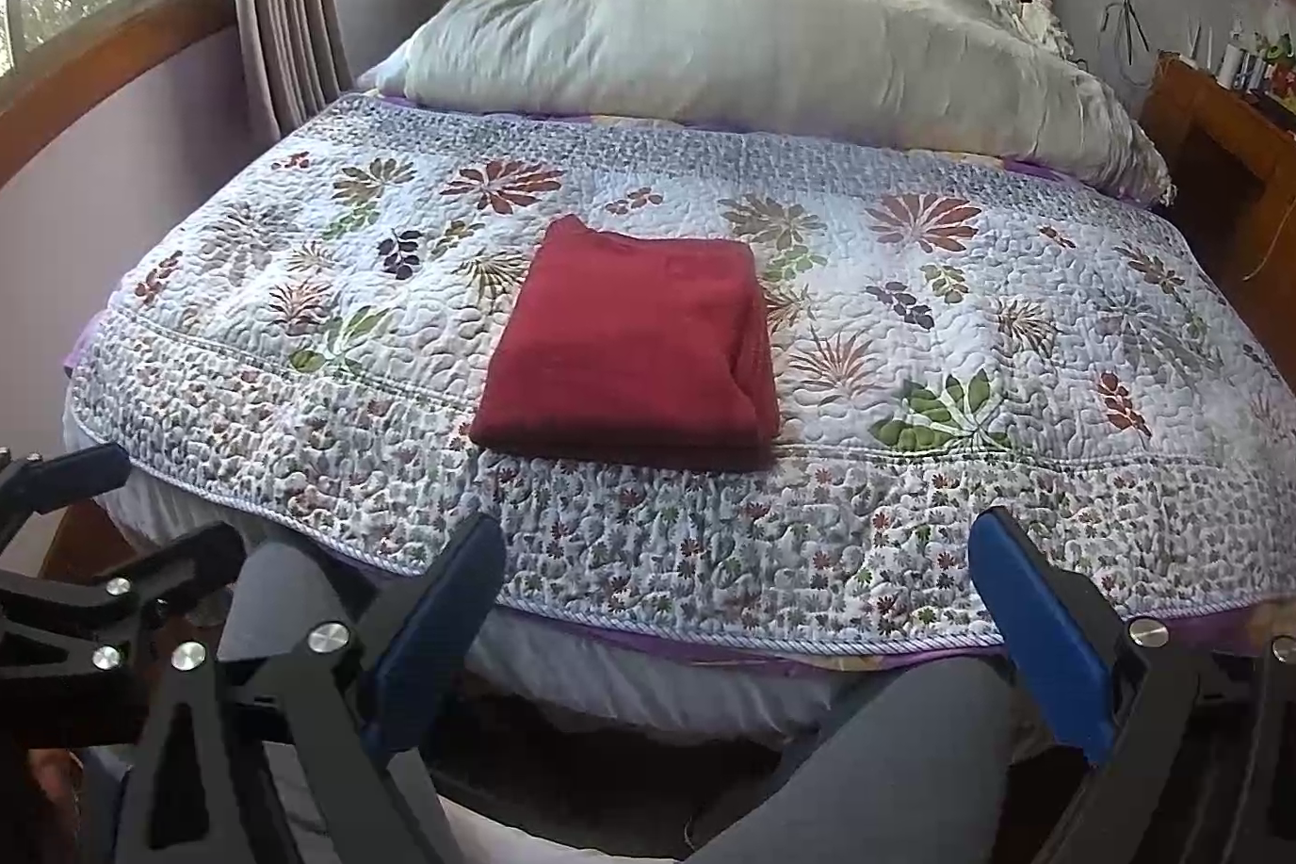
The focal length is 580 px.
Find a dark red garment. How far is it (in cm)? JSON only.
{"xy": [634, 348], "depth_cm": 47.3}
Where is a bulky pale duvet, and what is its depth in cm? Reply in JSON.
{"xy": [766, 18], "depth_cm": 85.3}
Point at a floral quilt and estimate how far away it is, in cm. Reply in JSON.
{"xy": [973, 385], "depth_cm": 51.5}
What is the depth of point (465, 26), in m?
0.861
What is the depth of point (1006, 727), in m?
0.312
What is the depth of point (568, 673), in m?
0.409
